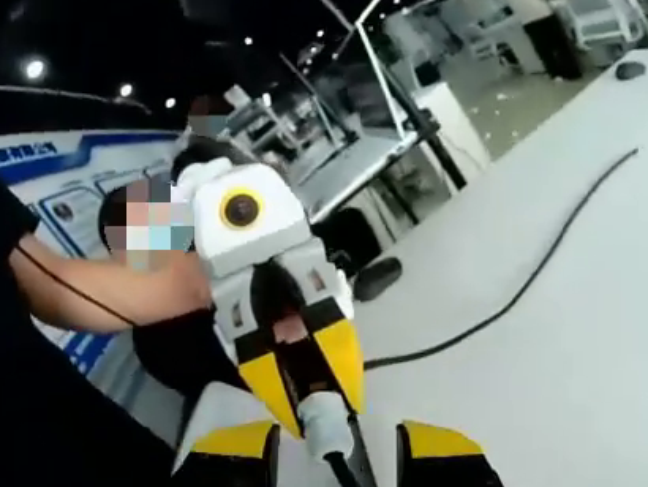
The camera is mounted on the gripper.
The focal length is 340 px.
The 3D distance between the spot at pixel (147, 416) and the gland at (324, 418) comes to 1.60 m.
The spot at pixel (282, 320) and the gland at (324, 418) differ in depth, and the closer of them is the gland at (324, 418).
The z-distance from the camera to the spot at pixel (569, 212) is 0.38 m.
